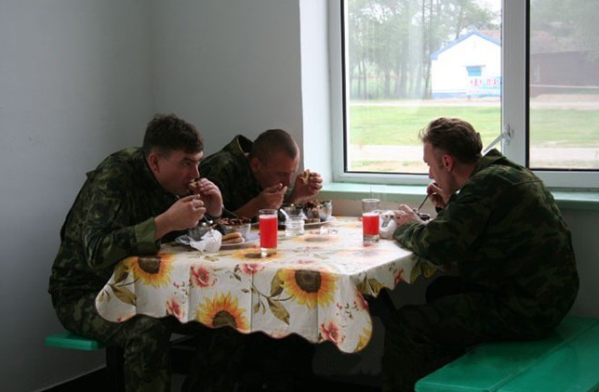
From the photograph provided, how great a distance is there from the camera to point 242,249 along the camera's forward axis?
3.12 m

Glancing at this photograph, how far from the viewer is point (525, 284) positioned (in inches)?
115

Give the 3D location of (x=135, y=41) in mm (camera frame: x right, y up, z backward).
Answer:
(-786, 741, -4226)

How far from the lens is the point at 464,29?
3.81 m

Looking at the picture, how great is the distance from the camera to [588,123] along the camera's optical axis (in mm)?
3560

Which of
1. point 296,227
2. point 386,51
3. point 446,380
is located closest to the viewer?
point 446,380

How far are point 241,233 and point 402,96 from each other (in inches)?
47.7

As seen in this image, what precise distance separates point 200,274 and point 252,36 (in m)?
1.55

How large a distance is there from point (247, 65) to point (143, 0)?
643mm

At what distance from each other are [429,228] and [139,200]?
1098mm

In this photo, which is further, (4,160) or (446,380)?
(4,160)

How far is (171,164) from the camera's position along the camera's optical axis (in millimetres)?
3270

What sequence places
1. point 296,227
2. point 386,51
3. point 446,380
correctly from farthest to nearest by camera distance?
point 386,51 > point 296,227 > point 446,380

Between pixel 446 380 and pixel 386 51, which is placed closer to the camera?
pixel 446 380

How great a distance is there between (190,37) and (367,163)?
1.05 meters

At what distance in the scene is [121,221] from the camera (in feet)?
10.2

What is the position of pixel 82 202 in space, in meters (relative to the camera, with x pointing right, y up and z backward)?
(-0.81, -0.02, -3.30)

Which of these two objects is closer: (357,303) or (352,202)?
(357,303)

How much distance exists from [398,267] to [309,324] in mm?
387

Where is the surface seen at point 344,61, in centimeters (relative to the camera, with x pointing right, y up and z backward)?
(21, 63, -415)

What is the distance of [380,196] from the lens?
3.82 metres

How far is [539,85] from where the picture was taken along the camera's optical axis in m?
3.63

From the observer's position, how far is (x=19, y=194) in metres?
3.64
